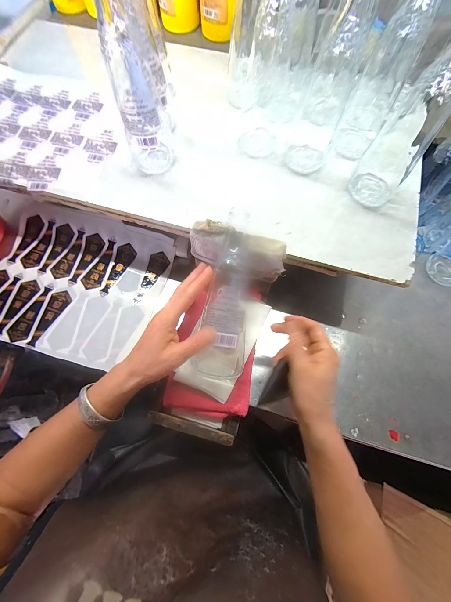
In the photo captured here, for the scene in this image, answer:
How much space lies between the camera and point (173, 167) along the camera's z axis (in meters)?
0.40

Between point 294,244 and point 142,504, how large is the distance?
34.3cm

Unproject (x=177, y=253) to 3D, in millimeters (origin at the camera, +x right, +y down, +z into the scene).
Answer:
(-89, -88, 466)

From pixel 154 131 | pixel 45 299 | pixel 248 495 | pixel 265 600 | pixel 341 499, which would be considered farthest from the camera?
pixel 45 299

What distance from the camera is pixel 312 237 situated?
1.170ft

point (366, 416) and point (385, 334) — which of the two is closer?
point (366, 416)

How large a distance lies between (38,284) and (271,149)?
460 mm

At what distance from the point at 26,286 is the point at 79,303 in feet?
0.35

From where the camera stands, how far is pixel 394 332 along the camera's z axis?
437mm

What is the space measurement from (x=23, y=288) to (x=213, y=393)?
0.38 metres

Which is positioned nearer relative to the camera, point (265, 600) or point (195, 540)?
point (265, 600)

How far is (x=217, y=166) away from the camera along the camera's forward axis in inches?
15.82

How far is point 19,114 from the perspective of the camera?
445 mm

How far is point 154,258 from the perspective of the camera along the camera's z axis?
0.47 meters

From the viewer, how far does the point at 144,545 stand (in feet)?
0.69

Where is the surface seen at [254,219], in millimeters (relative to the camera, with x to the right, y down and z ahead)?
(41, -116, 356)

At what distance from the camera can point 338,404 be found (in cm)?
38.1

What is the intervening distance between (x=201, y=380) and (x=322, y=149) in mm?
393

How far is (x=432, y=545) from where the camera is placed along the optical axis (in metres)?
0.43

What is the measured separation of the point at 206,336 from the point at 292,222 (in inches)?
8.36

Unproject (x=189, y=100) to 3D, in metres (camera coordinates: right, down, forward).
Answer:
(-0.064, -0.357, 0.449)

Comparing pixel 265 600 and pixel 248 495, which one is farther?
pixel 248 495

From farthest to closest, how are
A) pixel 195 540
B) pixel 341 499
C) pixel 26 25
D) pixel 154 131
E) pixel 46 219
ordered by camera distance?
1. pixel 26 25
2. pixel 46 219
3. pixel 154 131
4. pixel 341 499
5. pixel 195 540
